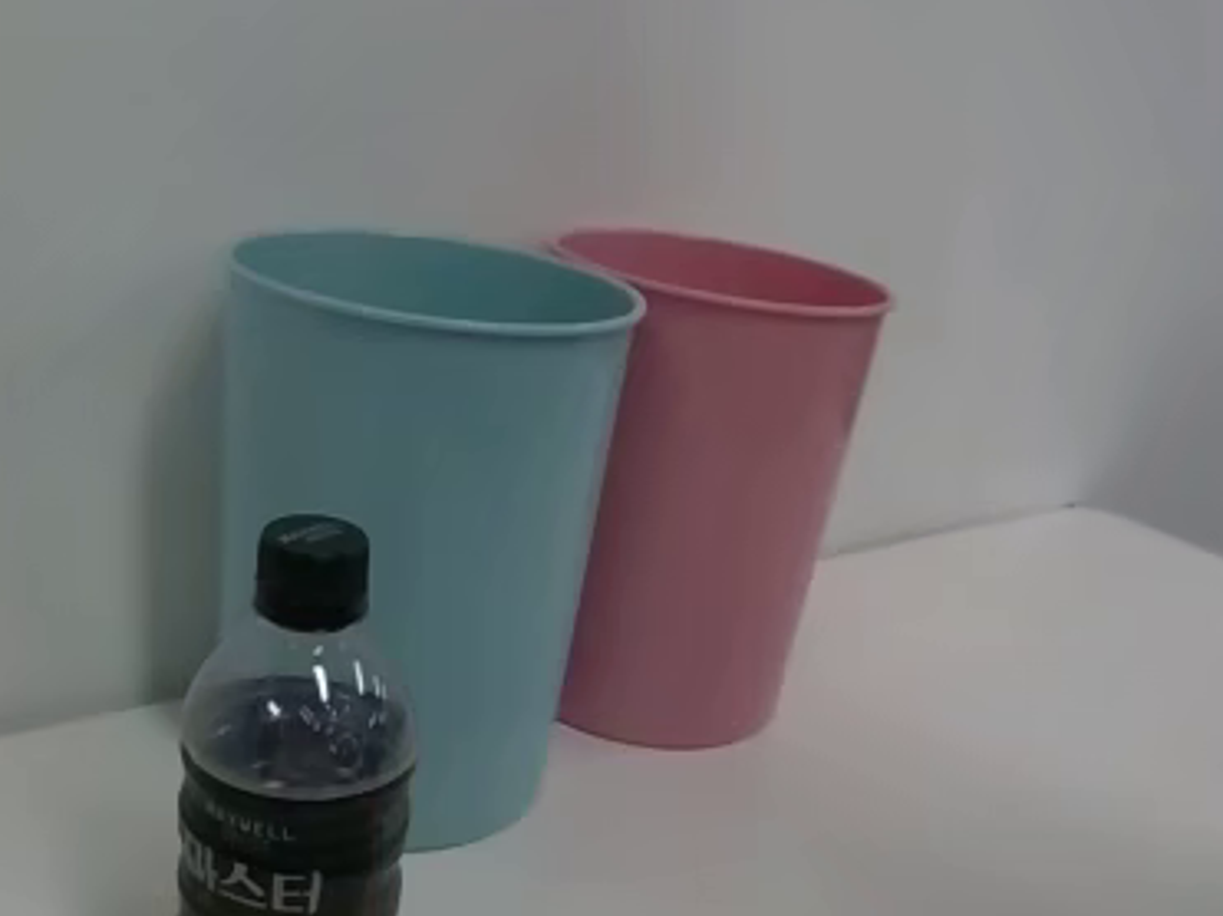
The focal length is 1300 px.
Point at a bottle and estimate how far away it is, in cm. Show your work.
Position in the image: (295, 822)
Opposite edges: (181, 807), (411, 814)
Apparent span = √((411 - 181)² + (814 - 807)²) = 230 px
True span ≈ 6.6 cm
Depth = focal length · true span / apparent span = 1300 · 6.6 / 230 = 37.3 cm
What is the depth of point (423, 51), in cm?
56.0
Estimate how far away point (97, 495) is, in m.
0.563
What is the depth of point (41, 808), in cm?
53.6
